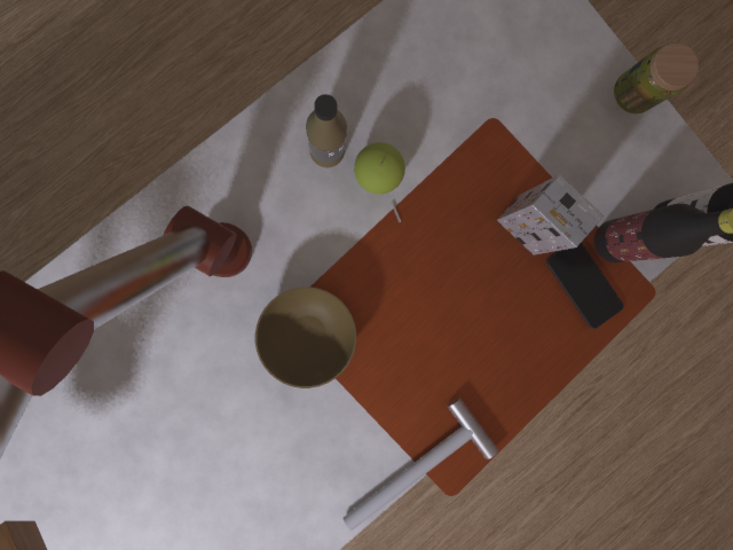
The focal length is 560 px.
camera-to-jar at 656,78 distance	34 inches.
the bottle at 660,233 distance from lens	31 inches.
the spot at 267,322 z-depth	36 inches.
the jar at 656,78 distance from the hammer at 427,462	28 inches.
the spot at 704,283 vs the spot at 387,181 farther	The spot at 704,283.
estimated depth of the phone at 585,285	38 inches.
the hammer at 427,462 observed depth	36 inches.
